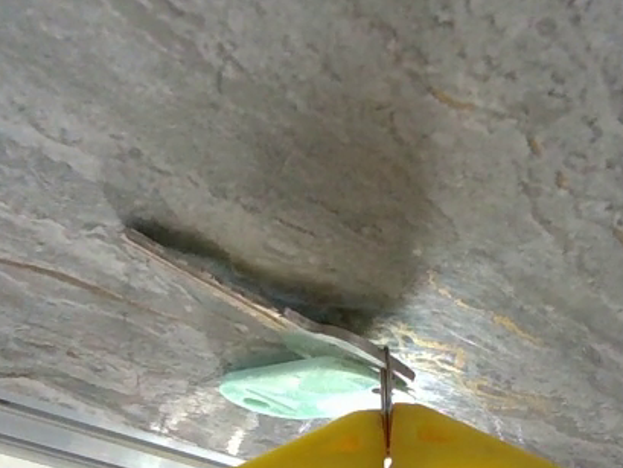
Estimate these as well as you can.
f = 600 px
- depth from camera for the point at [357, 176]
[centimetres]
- 7.9 cm, roughly.
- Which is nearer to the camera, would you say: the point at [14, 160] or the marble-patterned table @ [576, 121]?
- The marble-patterned table @ [576, 121] is nearer the lens.
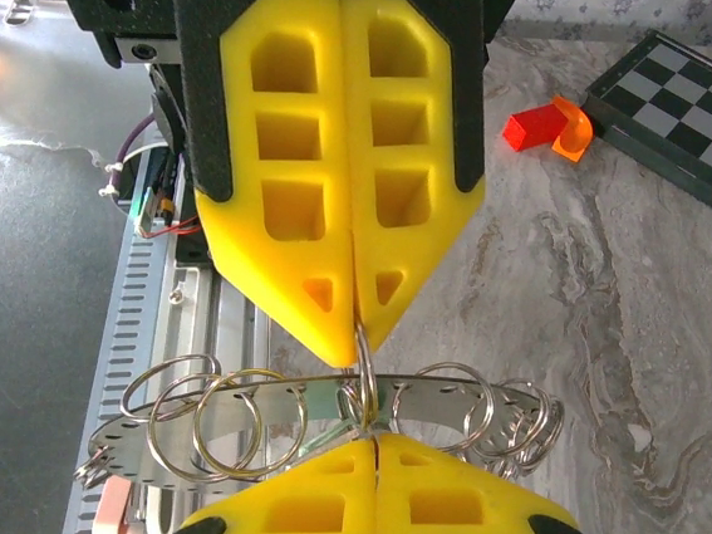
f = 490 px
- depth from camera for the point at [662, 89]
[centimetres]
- 55.1 cm, roughly.
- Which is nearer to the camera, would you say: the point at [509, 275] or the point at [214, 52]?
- The point at [214, 52] is nearer the lens.
